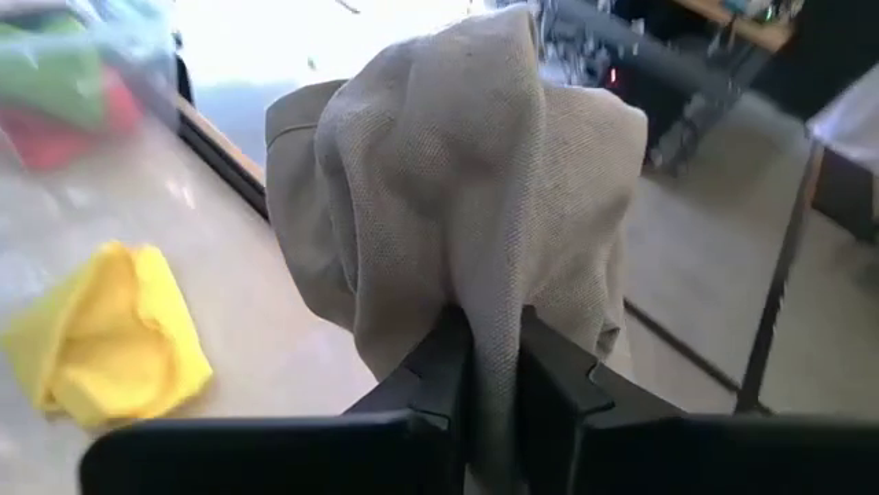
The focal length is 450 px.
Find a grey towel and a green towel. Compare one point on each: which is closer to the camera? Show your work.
Grey towel: pixel (456, 167), depth ≈ 9.6 cm
Green towel: pixel (50, 81), depth ≈ 39.7 cm
Depths: 9.6 < 39.7
Closer to the camera: grey towel
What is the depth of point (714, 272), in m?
2.292
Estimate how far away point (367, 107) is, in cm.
10.0
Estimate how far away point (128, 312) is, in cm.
31.5
